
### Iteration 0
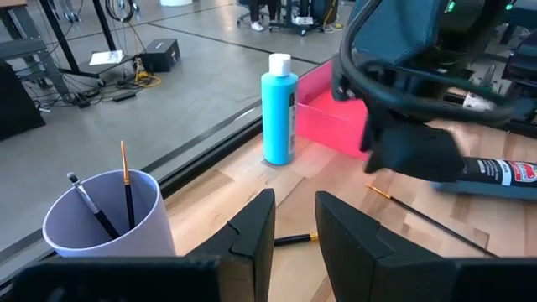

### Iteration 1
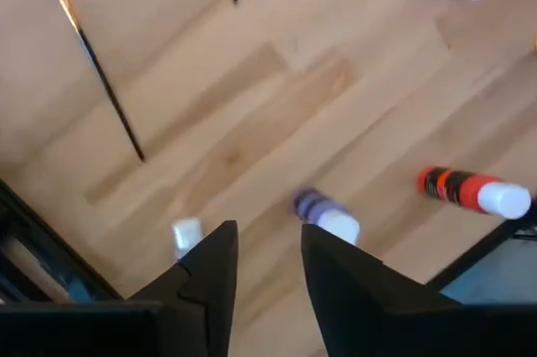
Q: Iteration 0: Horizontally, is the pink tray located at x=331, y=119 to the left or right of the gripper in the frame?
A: right
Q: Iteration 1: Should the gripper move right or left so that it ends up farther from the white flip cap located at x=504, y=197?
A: left
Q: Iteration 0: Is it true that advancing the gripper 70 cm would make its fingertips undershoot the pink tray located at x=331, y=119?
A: No
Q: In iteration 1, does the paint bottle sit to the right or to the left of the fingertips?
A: right
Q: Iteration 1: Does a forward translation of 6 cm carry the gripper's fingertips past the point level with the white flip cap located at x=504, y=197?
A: No
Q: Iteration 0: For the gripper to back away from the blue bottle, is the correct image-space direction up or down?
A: down
